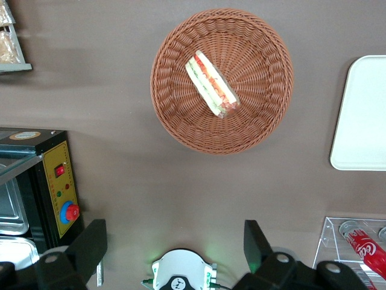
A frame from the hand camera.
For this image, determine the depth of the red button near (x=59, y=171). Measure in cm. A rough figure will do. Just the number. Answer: 57
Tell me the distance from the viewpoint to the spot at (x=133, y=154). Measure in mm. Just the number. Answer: 610
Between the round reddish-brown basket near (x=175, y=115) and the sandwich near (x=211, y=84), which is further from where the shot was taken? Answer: round reddish-brown basket
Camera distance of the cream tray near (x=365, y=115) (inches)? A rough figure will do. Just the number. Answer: 21
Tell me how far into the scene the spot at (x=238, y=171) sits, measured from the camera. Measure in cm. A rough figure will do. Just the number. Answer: 61
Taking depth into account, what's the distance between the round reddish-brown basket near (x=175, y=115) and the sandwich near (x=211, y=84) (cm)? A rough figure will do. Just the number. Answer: 14
